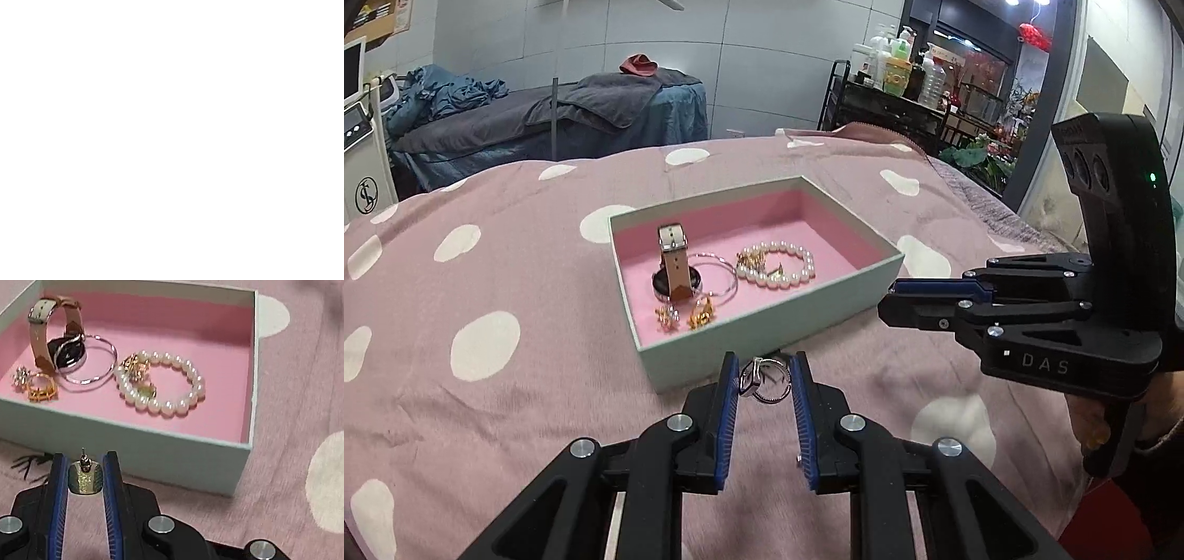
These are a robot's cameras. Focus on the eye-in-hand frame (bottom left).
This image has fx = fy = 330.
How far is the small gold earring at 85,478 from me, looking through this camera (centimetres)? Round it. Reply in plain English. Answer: The small gold earring at 85,478 has a depth from the camera of 12 centimetres.
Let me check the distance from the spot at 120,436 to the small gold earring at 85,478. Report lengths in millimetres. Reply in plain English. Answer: The distance of the spot at 120,436 from the small gold earring at 85,478 is about 49 millimetres.
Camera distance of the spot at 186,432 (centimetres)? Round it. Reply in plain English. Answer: From where the picture was taken, the spot at 186,432 is about 22 centimetres away.
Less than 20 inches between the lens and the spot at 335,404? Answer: Yes
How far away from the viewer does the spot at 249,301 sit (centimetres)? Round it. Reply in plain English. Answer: The spot at 249,301 is at a depth of 25 centimetres.
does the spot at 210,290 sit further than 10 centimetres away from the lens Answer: Yes
